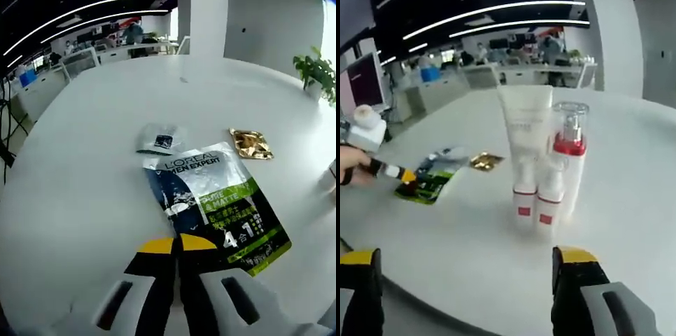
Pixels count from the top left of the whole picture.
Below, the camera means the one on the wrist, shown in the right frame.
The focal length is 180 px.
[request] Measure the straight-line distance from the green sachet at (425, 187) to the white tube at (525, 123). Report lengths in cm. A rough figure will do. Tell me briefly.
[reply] About 26 cm, straight-line.
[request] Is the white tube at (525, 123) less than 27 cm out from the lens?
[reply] Yes.
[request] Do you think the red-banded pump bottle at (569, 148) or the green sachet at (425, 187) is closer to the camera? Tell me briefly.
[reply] The red-banded pump bottle, it seems.
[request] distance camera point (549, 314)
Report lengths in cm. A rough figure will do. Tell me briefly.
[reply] Looks like 15 cm.
